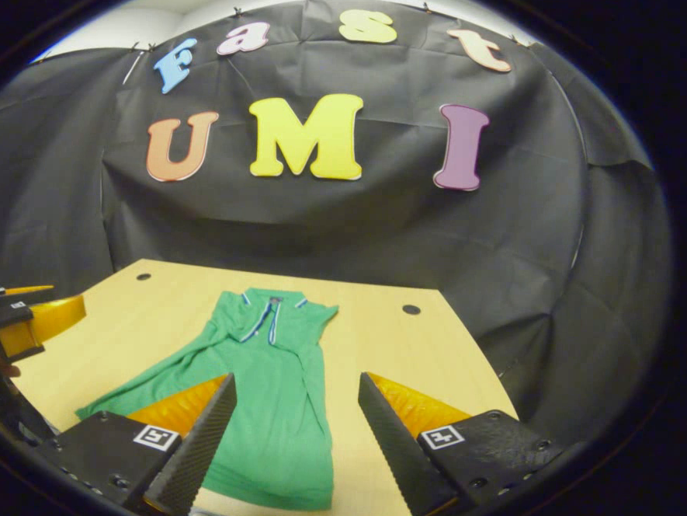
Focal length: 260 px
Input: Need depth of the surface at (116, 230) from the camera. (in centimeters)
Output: approx. 73.4 cm
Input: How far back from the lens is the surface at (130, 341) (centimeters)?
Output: approx. 34.6 cm
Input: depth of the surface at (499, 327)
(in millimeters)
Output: approx. 660 mm
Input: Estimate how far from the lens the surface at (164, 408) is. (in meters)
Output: approx. 0.073 m
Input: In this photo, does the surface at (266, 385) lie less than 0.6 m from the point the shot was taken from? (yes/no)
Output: yes
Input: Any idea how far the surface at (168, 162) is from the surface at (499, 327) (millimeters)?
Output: approx. 1290 mm
